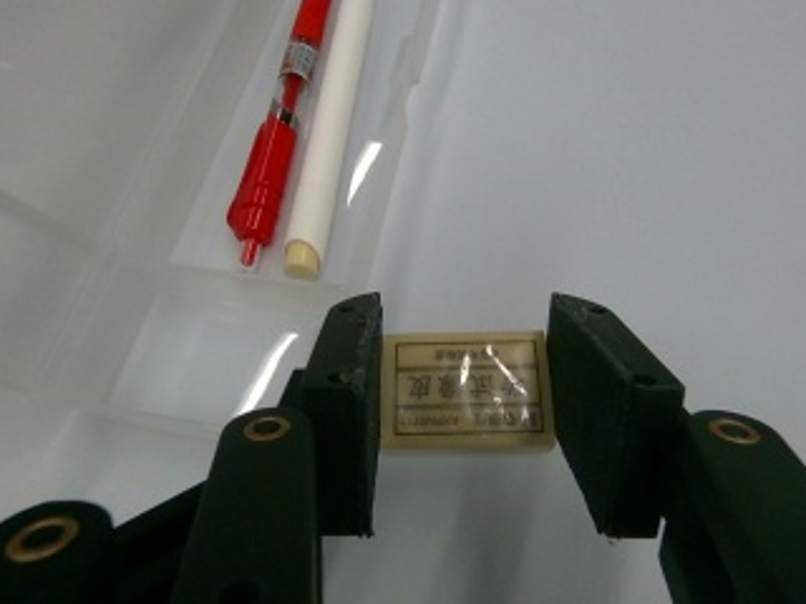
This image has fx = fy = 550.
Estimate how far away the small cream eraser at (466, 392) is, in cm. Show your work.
True span ≈ 2.1 cm
Edge pixels: (465, 332), (467, 448)
Span in pixels = sqrt((467 - 465)^2 + (448 - 332)^2) = 116 px
Distance = focal length * true span / span in pixels = 550 * 2.1 / 116 = 10.0 cm
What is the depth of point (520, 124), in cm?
18.5
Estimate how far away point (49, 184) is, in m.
0.200
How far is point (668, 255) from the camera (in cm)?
15.7
